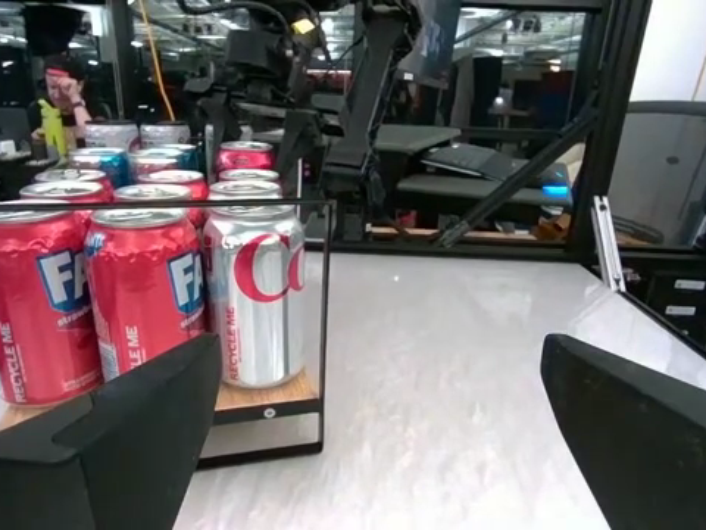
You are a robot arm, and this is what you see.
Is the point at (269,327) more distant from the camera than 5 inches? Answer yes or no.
Yes.
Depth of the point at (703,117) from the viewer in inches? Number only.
43.0
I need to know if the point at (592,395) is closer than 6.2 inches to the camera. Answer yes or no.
Yes.
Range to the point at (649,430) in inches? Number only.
3.0
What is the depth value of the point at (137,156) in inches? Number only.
17.7
